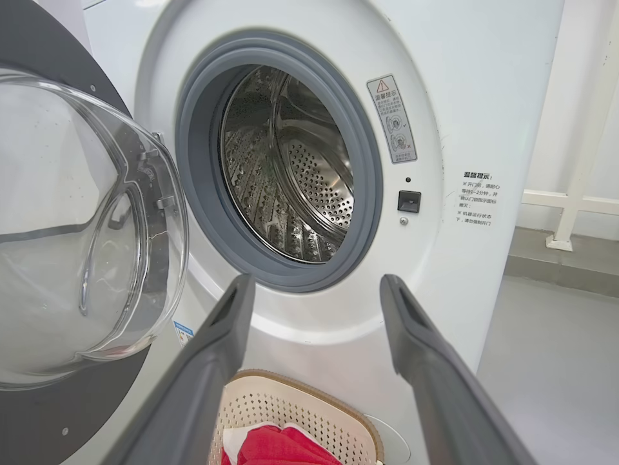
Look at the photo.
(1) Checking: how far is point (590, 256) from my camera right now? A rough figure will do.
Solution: Around 984 millimetres.
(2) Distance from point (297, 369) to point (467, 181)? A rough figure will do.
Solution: Around 382 millimetres.
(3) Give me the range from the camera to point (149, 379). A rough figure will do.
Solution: Around 695 millimetres.
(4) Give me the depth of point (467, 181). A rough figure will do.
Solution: Around 278 millimetres.
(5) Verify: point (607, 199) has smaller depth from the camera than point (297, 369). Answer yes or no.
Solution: No.
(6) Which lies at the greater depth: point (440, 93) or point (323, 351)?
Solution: Point (323, 351).
